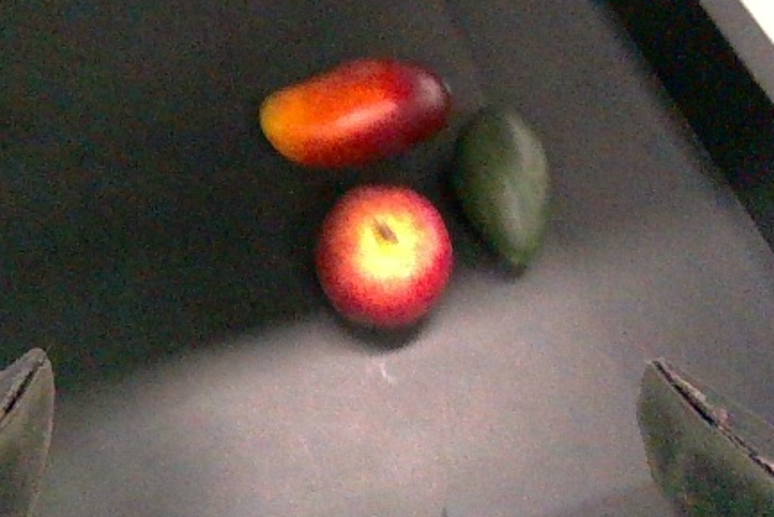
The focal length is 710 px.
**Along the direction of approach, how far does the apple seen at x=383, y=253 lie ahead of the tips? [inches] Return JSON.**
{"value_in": 10}

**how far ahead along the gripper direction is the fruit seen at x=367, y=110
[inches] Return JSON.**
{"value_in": 14}

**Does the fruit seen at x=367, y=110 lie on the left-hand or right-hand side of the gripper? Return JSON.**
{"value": "right"}

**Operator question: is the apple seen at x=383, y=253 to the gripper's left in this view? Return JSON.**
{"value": false}

